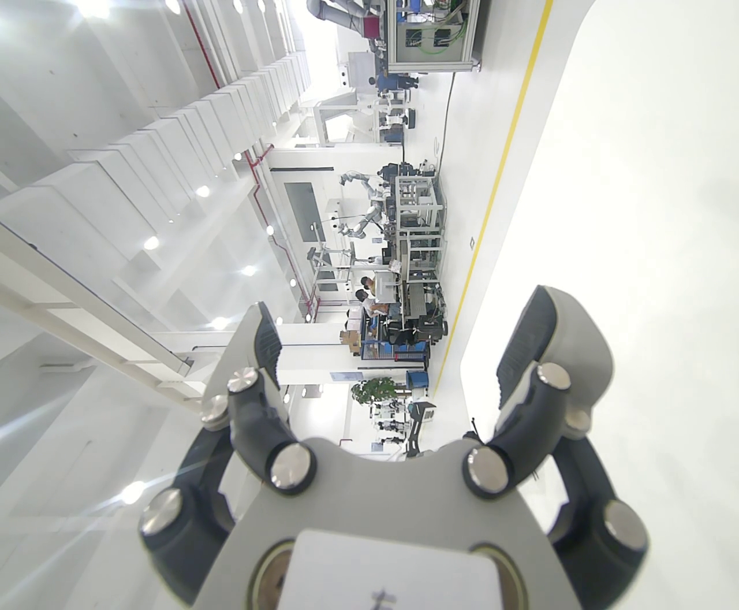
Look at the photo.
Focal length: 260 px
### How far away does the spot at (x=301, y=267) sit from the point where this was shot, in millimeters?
approximately 7216 millimeters

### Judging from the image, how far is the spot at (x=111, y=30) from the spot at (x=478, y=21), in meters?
approximately 4.326 meters

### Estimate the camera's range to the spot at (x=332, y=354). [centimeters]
approximately 558.8 centimeters

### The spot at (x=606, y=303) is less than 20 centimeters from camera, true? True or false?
false

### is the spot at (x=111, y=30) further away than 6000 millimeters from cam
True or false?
false

